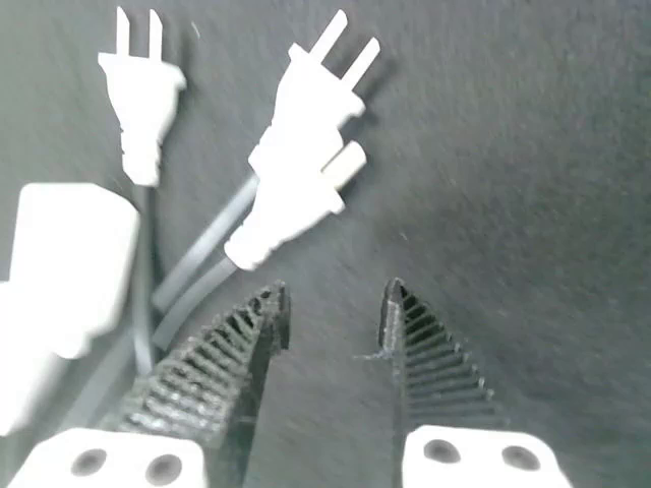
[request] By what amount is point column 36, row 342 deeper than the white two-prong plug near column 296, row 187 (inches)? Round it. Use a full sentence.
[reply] The distance from the camera to point column 36, row 342 exceeds that to the white two-prong plug near column 296, row 187 by 1 inch.
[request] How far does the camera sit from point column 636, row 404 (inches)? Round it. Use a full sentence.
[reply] The depth of point column 636, row 404 is 5 inches.
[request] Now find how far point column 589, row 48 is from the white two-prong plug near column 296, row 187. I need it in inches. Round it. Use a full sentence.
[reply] Measured point to point, the white two-prong plug near column 296, row 187 and point column 589, row 48 are 3 inches apart.
